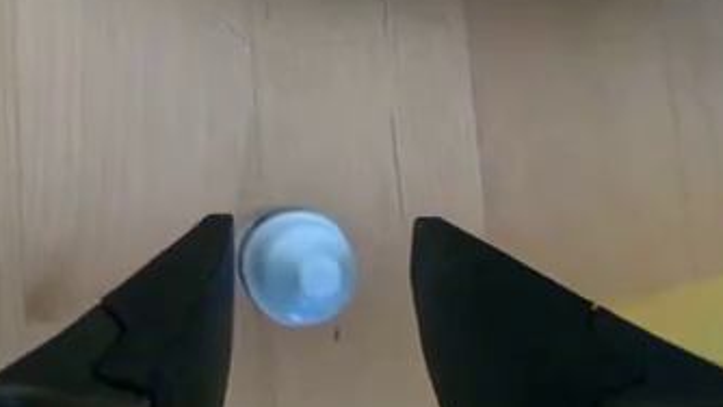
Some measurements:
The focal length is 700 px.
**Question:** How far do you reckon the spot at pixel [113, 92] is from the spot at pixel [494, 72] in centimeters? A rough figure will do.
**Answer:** 8

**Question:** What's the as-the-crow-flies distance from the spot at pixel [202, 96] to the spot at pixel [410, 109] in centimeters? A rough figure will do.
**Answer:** 4

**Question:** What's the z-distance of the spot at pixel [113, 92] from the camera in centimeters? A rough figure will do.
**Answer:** 14

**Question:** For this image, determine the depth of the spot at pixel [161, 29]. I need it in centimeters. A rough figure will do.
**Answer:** 14

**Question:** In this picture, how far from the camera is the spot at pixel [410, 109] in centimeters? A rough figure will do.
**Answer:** 15

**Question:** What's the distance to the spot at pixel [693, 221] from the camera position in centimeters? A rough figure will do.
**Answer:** 17

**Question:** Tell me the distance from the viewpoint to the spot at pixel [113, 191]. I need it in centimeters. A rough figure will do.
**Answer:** 14

